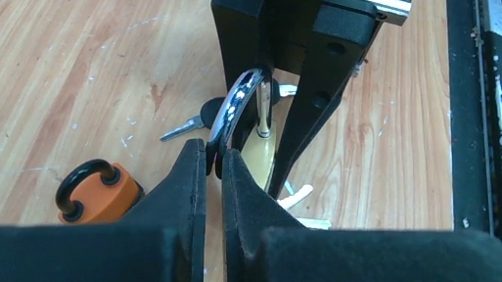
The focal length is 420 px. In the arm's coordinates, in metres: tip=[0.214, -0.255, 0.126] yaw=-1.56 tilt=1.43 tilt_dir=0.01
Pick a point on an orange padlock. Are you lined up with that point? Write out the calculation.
Orange padlock: pixel (97, 195)
Going straight down, the gripper lands at: (219, 154)
Error right in the picture ≈ -0.069 m
Error up in the picture ≈ 0.012 m, after correcting for the viewing angle (in raw pixels, the point is below the landing spot)
Picture right, in the arm's axes = (cos(yaw), sin(yaw)) = (cos(-1.56), sin(-1.56)) = (0.011, -1.000)
Picture up, in the arm's axes = (-sin(yaw), cos(yaw)) = (1.000, 0.011)
Move = error right × picture right + error up × picture up = -0.069 × (0.011, -1.000) + 0.012 × (1.000, 0.011) = (0.011, 0.069) m
New position = tip + move = (0.214, -0.255) + (0.011, 0.069) = (0.225, -0.186) m
Distance to move = √(0.011² + 0.069²) = 0.070 m
Lined up (within 0.02 m)? 0.070 ≥ 0.02, so no
